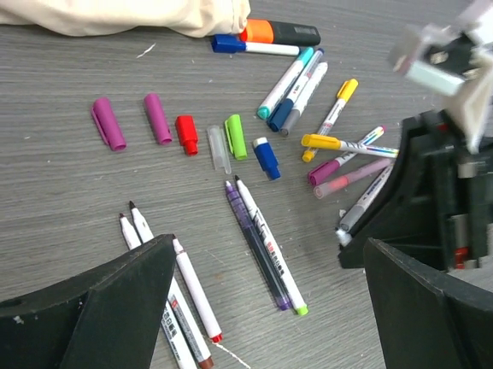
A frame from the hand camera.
**The orange cap located at (259, 32), left or right of the fingertips, and how much, in cm? Format: JSON Count right as positive.**
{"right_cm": -1.4}

**How far must the fingertips go to be at the thin white pen located at (270, 245), in cm? Format: JSON**
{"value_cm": 13.8}

**Should you shift left or right to be lined up with the green cap located at (234, 128)? Format: JSON**
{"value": "left"}

**How far away from the viewer does the orange cap located at (259, 32) sit, in cm? Format: JSON**
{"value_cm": 34.7}

**How far is the green cap located at (234, 128) beyond where the jaws currently end, along the gripper axis, in cm? Format: JSON**
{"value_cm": 16.6}

